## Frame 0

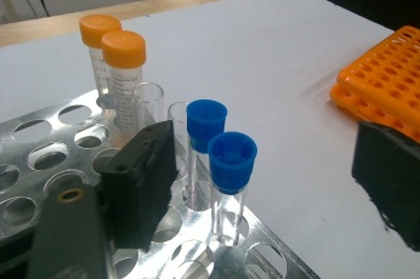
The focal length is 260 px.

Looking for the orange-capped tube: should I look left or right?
Left.

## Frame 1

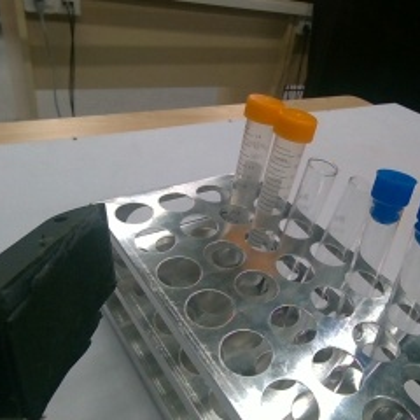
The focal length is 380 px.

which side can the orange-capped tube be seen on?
Right.

